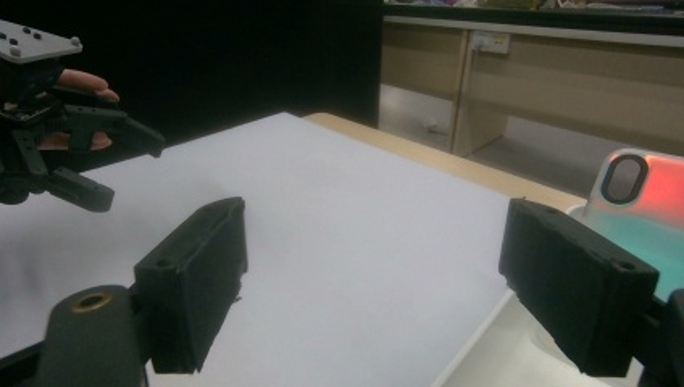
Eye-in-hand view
(1) Estimate how far the spot at pixel 95,260 lies from the spot at pixel 194,73 in the physical scene.
Options: 97.3cm | 192.9cm
Solution: 97.3cm
(2) please estimate depth for the spot at pixel 623,141
Options: 293.5cm | 61.7cm | 640.1cm | 134.6cm
Solution: 134.6cm
(3) How far is the spot at pixel 646,124 from where the picture was taken?
Options: 127.7cm | 247.8cm
Solution: 127.7cm
(4) Along the viewing direction, how far away is the spot at pixel 194,73?
Options: 117.0cm | 246.2cm | 518.1cm
Solution: 117.0cm
(5) Work out how far the spot at pixel 341,313 is from the camera's viewpoint.
Options: 29.2cm | 48.4cm
Solution: 29.2cm
(6) Tell me whether the spot at pixel 552,203 is closer to the camera than the spot at pixel 95,260.
Options: Yes | No
Solution: No
(7) What distance is the spot at pixel 291,202 from the camera at?
Options: 360.4cm | 44.5cm | 179.4cm | 89.3cm
Solution: 44.5cm
